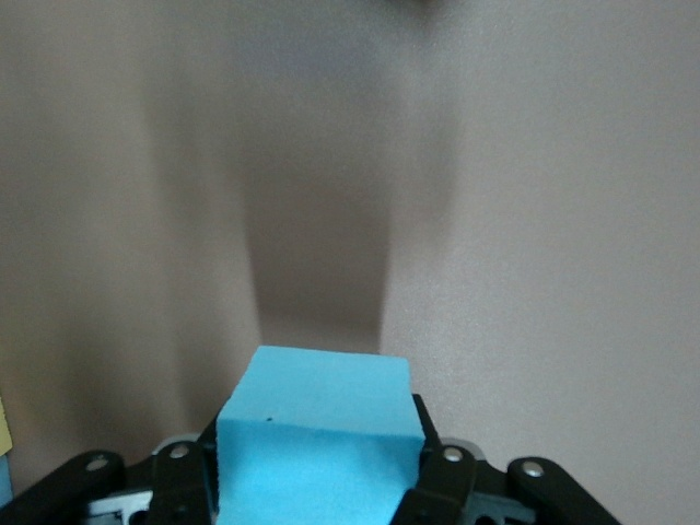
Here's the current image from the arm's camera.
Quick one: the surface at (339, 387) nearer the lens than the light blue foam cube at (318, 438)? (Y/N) N
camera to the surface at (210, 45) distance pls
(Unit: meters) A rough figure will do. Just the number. 0.19
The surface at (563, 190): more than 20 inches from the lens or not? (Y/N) N
